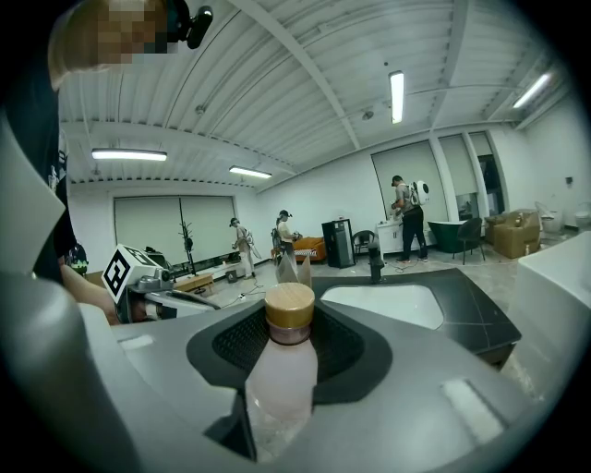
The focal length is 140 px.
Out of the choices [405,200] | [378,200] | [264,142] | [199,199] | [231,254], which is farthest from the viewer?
[231,254]

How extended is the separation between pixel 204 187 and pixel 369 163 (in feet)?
14.863

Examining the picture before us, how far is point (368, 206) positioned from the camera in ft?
10.425

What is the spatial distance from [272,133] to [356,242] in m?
3.037

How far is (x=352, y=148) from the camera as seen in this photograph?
2971 millimetres

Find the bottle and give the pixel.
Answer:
(281, 374)

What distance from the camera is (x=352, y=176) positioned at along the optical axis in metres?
3.298

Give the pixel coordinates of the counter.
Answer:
(462, 309)

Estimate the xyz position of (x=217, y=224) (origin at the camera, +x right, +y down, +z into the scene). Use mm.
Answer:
(-2380, -298, 3998)

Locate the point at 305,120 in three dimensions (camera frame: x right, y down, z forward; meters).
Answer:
(0.181, -1.931, 2.002)

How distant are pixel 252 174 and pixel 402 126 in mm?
3592

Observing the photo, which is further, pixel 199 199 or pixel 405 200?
pixel 199 199

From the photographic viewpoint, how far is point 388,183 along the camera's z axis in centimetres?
287.3

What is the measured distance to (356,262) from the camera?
294.3 centimetres

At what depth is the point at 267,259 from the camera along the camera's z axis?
5.154 meters

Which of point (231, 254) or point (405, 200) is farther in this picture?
point (231, 254)

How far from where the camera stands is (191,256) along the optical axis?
9.406 feet

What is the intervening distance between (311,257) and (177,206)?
3.808 meters

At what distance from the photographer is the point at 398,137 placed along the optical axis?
230.9 centimetres
